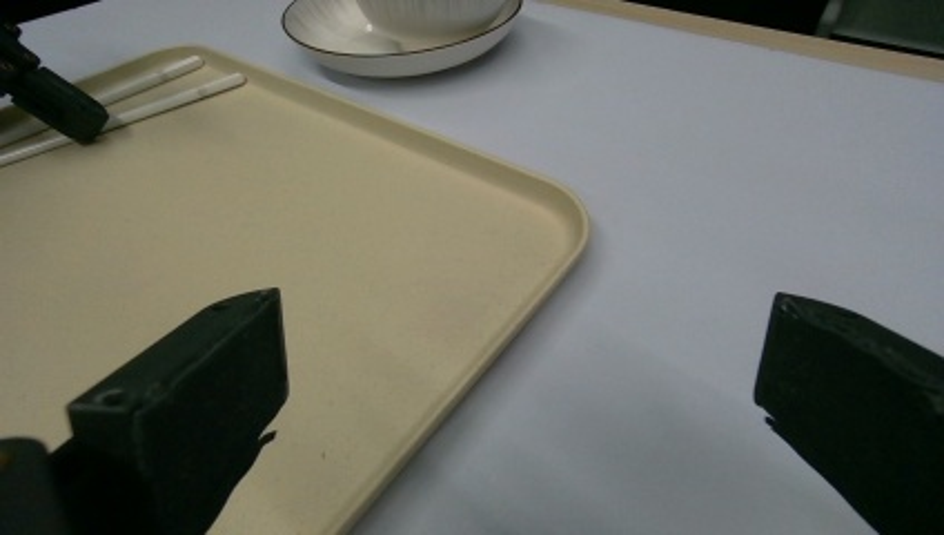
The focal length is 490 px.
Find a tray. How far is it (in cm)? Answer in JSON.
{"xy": [266, 188], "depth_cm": 26.4}
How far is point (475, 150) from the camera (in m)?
0.255
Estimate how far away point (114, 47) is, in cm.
42.3
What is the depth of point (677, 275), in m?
0.211
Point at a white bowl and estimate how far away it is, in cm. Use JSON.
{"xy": [453, 23], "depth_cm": 36.1}
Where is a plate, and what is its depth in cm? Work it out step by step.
Pixel: (326, 25)
Opposite edges: (292, 39), (502, 39)
Size in pixels = 502 - 292 = 210 px
True size ≈ 15.1 cm
Depth = focal length * true size / size in pixels = 490 * 15.1 / 210 = 35.2 cm
